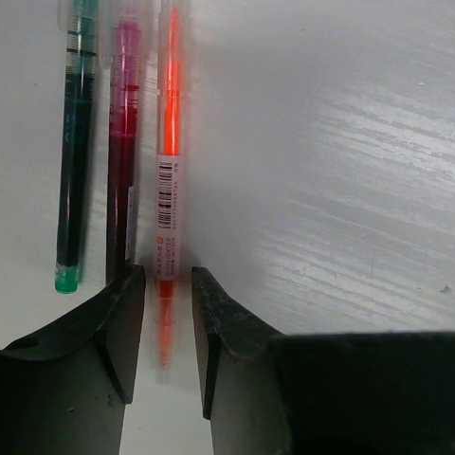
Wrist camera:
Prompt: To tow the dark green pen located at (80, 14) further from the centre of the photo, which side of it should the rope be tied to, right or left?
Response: Left

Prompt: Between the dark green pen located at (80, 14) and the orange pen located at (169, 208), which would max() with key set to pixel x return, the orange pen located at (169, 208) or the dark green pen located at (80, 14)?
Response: The orange pen

